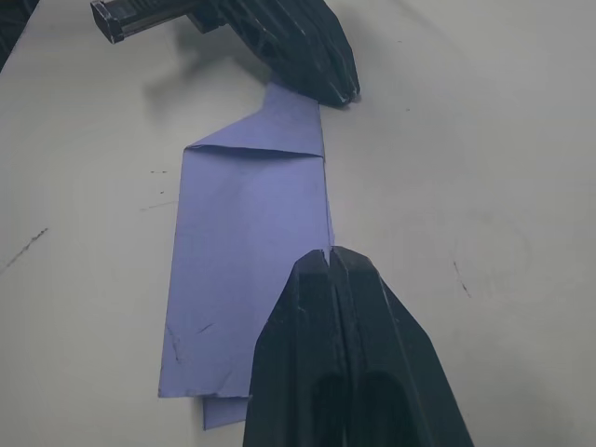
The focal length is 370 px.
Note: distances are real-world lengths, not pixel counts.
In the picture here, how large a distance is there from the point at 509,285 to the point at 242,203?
0.279 ft

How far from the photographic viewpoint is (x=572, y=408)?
90 millimetres

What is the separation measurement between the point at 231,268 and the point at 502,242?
84 mm

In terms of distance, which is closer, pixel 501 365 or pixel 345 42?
pixel 501 365

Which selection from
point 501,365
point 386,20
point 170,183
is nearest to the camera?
point 501,365

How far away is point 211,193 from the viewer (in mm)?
122

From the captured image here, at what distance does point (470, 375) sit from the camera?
0.095 meters

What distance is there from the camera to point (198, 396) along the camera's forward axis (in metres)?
0.090

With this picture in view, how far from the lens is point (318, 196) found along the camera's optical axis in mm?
120

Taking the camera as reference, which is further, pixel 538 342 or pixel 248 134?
pixel 248 134

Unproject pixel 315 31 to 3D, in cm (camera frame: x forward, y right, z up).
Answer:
(13.7, 0.6, 7.2)

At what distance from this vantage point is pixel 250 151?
0.435ft

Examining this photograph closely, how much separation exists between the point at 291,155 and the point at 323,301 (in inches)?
2.87

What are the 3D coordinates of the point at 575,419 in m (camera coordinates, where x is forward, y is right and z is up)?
(0.088, 0.068, -0.048)

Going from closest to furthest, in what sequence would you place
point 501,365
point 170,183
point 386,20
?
point 501,365 → point 170,183 → point 386,20

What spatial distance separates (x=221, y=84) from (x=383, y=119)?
0.073m

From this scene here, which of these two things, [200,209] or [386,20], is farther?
[386,20]

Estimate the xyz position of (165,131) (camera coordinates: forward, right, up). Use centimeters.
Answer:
(14.8, -5.4, 3.7)

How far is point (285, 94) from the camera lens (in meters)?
0.152

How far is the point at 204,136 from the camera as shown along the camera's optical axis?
0.464ft

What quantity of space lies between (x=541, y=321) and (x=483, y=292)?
1.6 centimetres

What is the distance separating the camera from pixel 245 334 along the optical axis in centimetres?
9.4

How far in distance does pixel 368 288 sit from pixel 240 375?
3.9 cm
